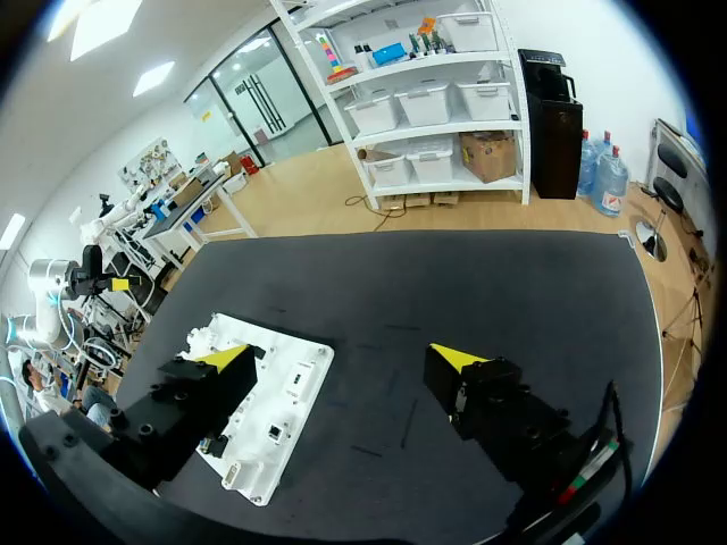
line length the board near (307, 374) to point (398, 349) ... 114 mm
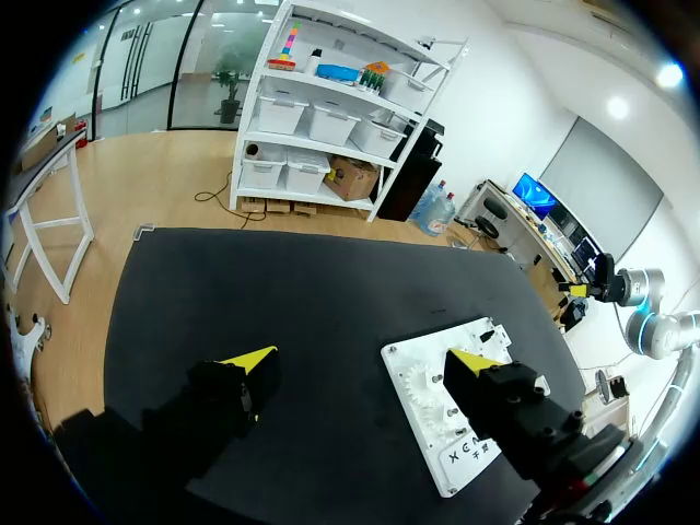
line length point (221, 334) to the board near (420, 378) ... 250 mm
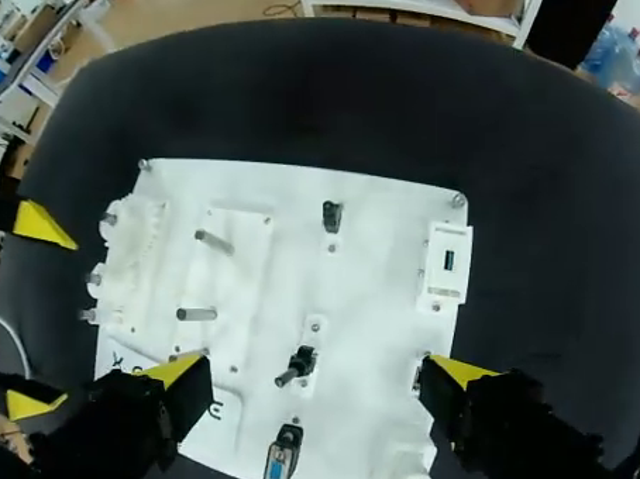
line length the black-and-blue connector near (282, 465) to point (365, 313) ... 113 mm
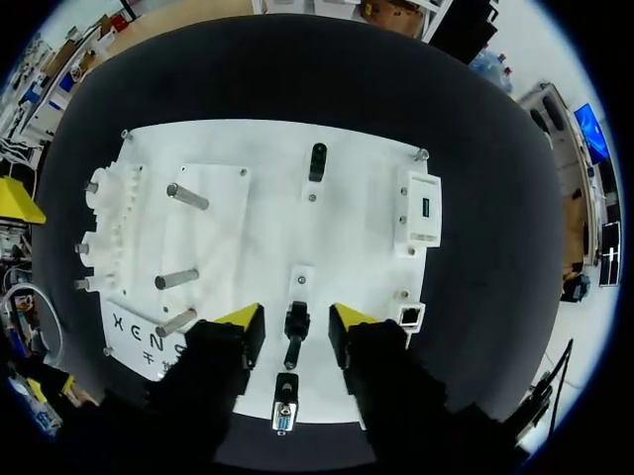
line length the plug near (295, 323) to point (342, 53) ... 252 mm
